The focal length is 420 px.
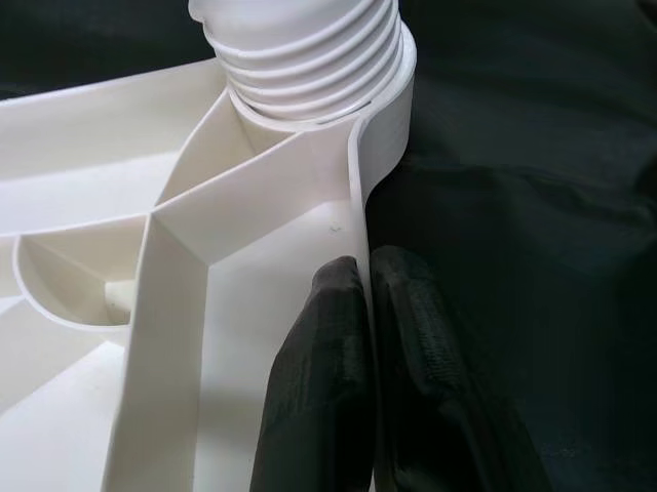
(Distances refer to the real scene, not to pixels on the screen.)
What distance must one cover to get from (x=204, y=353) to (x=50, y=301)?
0.049m

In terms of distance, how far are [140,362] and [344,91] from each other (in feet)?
0.288

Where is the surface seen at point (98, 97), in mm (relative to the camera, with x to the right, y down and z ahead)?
(-93, -58, 164)

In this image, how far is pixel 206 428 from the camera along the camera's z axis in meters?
0.119

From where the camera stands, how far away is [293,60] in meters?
0.102

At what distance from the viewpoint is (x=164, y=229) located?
135 millimetres

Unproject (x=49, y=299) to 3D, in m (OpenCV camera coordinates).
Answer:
(-0.086, 0.017, 0.127)

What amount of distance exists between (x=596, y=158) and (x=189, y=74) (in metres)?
0.144

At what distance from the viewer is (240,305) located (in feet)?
0.452

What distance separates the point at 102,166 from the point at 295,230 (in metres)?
0.106

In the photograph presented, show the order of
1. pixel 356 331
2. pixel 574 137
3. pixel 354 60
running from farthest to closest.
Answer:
pixel 574 137 → pixel 354 60 → pixel 356 331

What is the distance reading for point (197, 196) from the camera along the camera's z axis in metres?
0.126

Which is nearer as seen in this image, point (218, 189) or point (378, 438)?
point (378, 438)

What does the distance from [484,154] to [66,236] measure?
14.1cm

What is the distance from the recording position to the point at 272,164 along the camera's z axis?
12.4cm

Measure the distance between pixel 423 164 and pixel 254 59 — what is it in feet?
0.228

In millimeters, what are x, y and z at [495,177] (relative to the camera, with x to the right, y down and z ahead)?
(54, -22, 138)

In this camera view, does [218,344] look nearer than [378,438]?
No

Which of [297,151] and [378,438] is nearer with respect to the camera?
[378,438]

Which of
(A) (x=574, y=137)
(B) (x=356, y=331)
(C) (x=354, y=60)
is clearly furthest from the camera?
(A) (x=574, y=137)

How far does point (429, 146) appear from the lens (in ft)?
0.491

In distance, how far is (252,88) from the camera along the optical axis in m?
0.117

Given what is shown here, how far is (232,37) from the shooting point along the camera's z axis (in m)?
0.103
